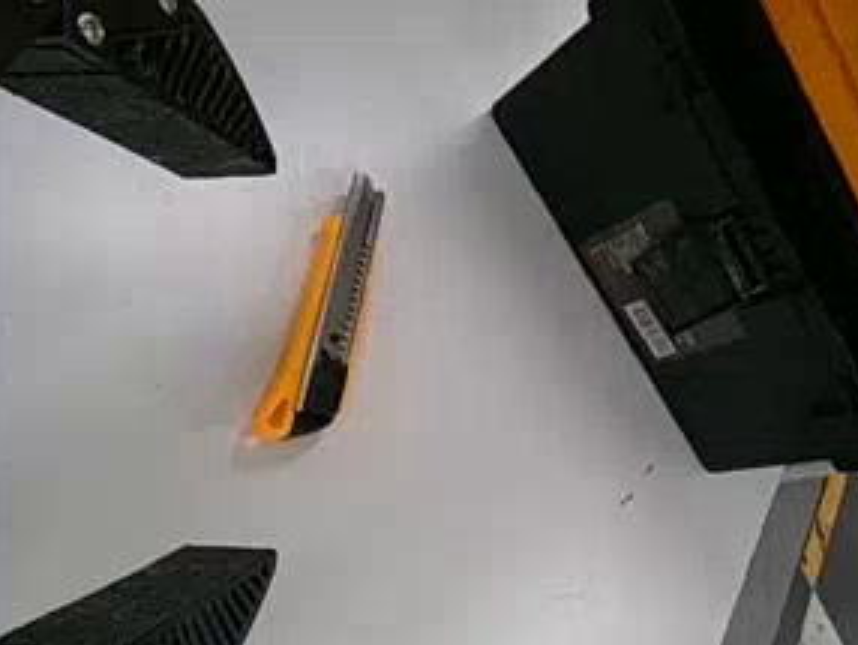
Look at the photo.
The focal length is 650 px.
Question: The utility knife: how wide (centimetres)?
Answer: 2.9

